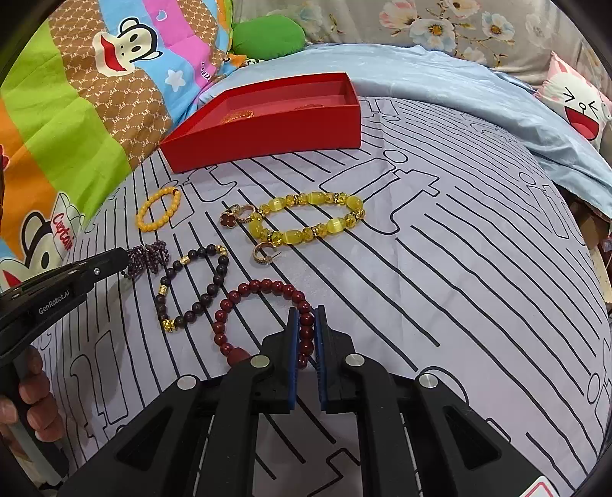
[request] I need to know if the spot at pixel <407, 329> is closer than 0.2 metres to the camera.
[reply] Yes
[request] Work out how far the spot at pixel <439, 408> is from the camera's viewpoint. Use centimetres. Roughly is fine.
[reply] Estimated at 5 centimetres.
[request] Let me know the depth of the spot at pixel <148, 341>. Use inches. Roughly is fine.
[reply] I'd estimate 5 inches.
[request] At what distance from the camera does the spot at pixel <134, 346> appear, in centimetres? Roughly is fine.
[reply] The spot at pixel <134, 346> sits about 13 centimetres away.
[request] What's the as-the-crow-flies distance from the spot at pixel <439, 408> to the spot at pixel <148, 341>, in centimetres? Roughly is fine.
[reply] Just about 17 centimetres.
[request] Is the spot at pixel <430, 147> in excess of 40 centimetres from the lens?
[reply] No
